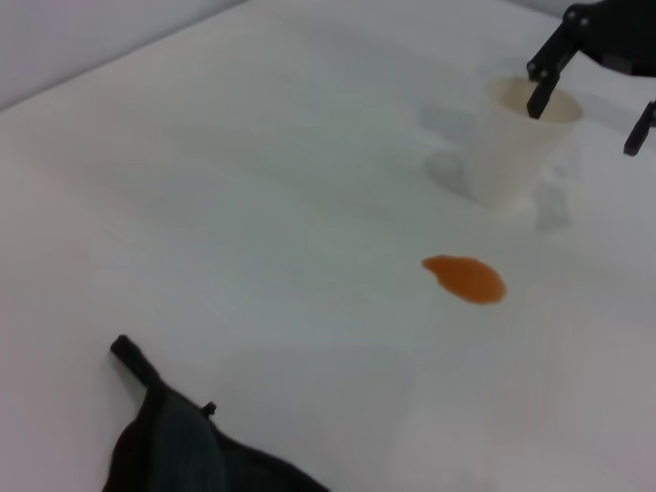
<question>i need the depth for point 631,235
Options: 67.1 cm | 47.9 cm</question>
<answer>47.9 cm</answer>
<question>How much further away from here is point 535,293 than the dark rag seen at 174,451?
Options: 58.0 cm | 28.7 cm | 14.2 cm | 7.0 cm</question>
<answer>14.2 cm</answer>
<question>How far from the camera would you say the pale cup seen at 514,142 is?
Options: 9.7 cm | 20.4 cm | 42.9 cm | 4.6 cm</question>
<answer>42.9 cm</answer>
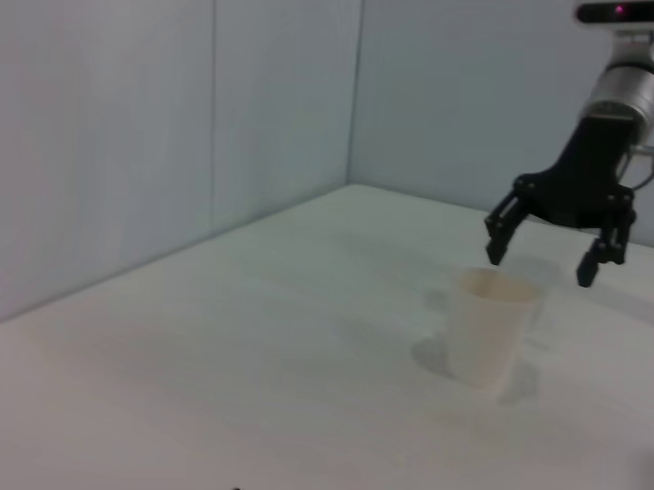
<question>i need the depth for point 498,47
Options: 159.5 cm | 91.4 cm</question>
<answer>91.4 cm</answer>
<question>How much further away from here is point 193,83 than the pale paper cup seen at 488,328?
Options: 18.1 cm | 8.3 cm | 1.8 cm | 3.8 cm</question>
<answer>18.1 cm</answer>
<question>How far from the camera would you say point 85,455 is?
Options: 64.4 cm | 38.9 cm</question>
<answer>38.9 cm</answer>
